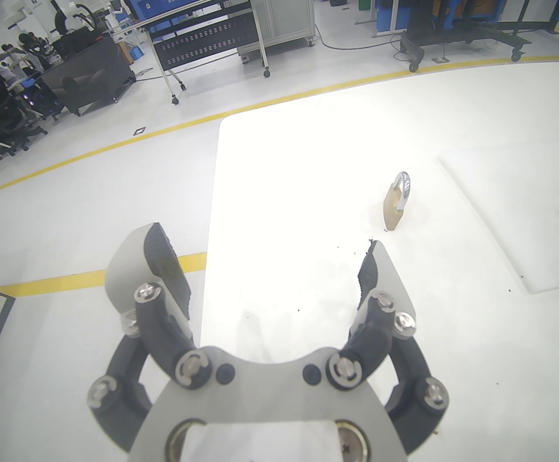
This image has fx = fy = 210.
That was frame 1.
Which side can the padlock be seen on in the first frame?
right
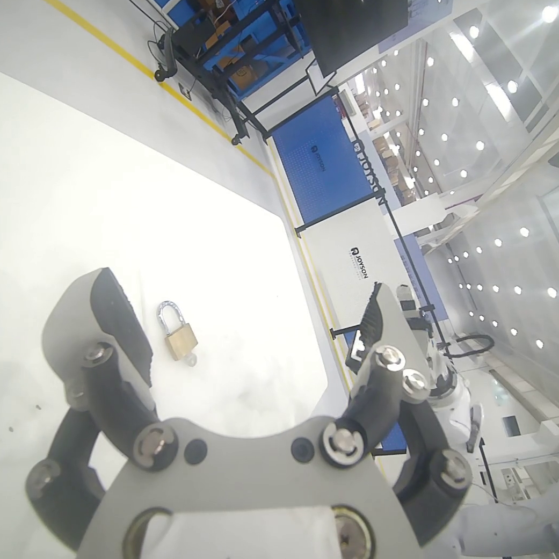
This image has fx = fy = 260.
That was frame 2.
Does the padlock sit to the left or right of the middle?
left
